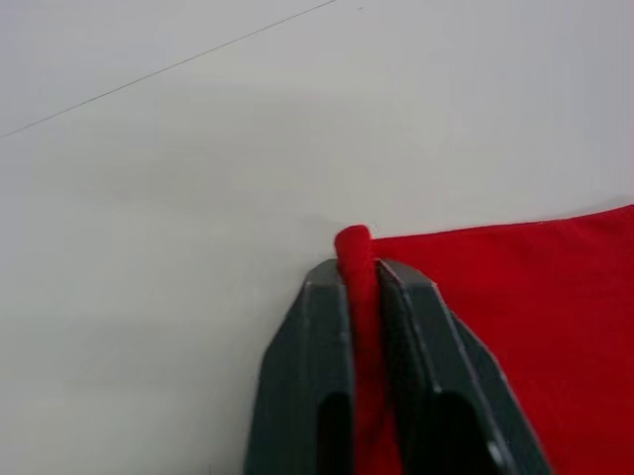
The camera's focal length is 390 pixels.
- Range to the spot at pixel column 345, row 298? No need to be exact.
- roughly 7 cm
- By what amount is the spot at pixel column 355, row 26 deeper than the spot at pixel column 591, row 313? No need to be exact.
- roughly 6 cm
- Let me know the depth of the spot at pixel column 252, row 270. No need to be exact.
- roughly 10 cm
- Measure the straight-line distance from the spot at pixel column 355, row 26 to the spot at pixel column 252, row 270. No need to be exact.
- roughly 12 cm
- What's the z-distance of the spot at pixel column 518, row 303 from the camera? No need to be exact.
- roughly 10 cm
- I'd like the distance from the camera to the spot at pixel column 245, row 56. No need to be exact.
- roughly 15 cm
